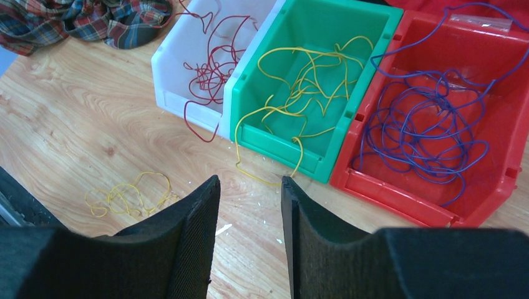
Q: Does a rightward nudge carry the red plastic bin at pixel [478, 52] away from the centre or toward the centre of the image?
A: away from the centre
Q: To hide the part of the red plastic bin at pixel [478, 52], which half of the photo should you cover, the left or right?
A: right
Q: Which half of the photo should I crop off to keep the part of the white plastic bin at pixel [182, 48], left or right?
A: right
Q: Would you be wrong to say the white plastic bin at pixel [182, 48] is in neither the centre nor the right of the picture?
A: no
